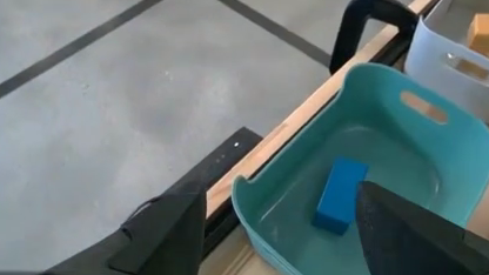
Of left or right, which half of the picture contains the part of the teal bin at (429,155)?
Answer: right
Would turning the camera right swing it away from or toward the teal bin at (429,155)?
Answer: toward
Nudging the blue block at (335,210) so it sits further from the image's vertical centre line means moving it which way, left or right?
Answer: right
